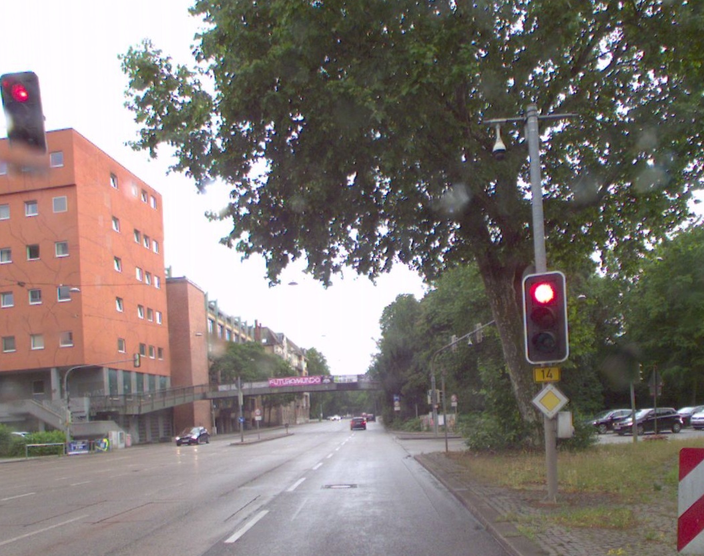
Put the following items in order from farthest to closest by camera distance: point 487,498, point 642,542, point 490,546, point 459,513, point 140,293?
point 140,293 > point 487,498 > point 459,513 > point 490,546 > point 642,542

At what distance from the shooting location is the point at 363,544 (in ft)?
24.4

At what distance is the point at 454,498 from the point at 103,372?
53.8 m

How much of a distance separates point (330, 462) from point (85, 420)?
40.4 meters

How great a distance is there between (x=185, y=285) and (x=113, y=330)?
18825 mm

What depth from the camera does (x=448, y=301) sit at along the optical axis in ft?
198

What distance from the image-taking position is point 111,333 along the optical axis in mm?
61042

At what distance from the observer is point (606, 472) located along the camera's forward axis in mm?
13196

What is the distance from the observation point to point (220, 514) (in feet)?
33.1

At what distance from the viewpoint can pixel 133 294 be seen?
218ft

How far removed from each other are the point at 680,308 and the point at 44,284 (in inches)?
2261

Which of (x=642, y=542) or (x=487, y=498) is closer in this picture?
(x=642, y=542)

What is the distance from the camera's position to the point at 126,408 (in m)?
55.0

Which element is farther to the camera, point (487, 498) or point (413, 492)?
point (413, 492)

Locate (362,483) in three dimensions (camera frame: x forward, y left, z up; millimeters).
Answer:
(14379, -223, -4656)

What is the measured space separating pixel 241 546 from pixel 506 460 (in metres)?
11.0

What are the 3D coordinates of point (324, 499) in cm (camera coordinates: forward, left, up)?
(1151, 52, -404)

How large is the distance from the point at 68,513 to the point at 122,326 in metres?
55.6

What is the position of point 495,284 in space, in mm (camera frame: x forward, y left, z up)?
(23236, -5017, -304)

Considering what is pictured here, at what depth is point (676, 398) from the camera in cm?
6532

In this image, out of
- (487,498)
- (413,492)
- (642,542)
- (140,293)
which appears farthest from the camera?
(140,293)

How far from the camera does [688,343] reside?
2118 inches
